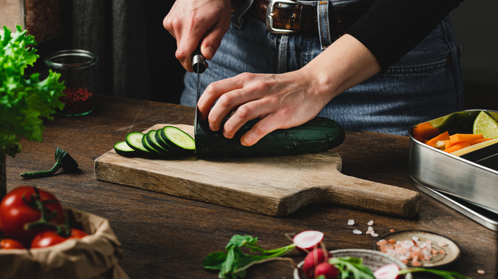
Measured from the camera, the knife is 932 millimetres away.
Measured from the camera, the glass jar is 1064 millimetres away.
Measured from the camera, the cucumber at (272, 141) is 916 millimetres away.
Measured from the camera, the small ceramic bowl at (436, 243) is 762 millimetres away.
